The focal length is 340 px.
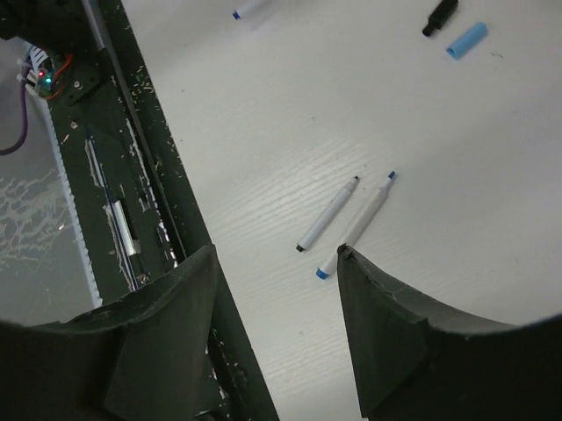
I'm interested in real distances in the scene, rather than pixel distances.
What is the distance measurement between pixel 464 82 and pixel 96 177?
409 millimetres

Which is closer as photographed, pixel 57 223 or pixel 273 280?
pixel 273 280

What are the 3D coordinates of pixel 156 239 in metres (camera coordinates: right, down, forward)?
(-0.138, 0.031, 0.380)

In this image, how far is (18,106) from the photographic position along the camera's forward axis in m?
0.500

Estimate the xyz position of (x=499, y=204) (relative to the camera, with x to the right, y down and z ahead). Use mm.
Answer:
(170, -5, 264)

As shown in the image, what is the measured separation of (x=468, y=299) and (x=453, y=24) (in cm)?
23.2

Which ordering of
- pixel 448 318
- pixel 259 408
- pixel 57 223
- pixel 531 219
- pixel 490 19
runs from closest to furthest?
pixel 448 318, pixel 531 219, pixel 490 19, pixel 259 408, pixel 57 223

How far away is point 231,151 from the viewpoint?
1.179 feet

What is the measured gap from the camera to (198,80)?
1.269 ft

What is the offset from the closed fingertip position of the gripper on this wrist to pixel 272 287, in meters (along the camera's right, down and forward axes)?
(-0.006, 0.055, 0.175)

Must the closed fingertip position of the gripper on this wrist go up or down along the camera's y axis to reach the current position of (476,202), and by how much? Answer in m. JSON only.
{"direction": "up", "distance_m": 0.024}

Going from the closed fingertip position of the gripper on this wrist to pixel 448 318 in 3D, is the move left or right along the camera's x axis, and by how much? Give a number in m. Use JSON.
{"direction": "right", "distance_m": 0.037}

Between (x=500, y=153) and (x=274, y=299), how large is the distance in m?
0.228

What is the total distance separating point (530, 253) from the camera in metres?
0.253

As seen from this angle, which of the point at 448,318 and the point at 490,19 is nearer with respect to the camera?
the point at 448,318

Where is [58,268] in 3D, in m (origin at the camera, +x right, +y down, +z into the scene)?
(-0.279, 0.072, 0.425)

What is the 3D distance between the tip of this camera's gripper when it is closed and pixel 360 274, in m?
0.049

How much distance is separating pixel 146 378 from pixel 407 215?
25.8 cm

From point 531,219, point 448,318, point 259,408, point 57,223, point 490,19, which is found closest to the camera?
point 448,318

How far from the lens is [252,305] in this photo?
13.01 inches

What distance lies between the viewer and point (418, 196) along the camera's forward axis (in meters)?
0.286

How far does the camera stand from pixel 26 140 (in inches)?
18.95

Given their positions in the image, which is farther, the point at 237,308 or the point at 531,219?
the point at 237,308

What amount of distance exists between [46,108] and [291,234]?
0.408 meters

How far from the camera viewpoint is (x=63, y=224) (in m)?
0.432

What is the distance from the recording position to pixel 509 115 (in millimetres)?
269

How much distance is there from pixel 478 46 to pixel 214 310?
347 millimetres
